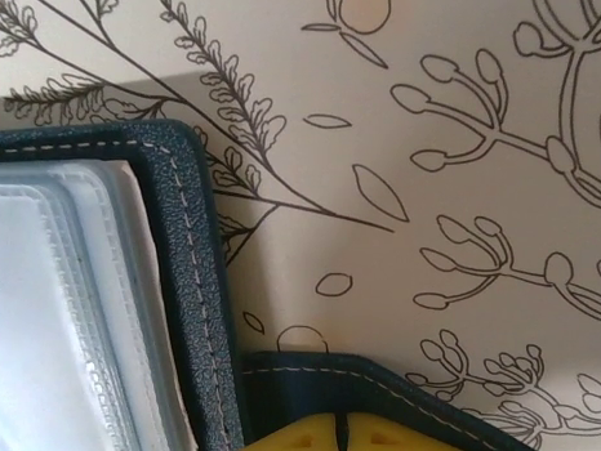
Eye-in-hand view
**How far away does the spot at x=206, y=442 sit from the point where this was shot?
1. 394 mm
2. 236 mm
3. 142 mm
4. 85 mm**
4

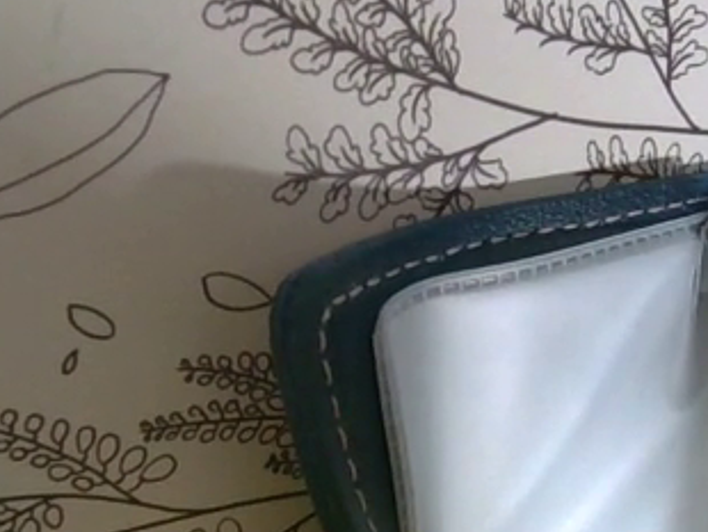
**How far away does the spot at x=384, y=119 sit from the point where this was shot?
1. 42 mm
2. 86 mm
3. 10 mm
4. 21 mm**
2

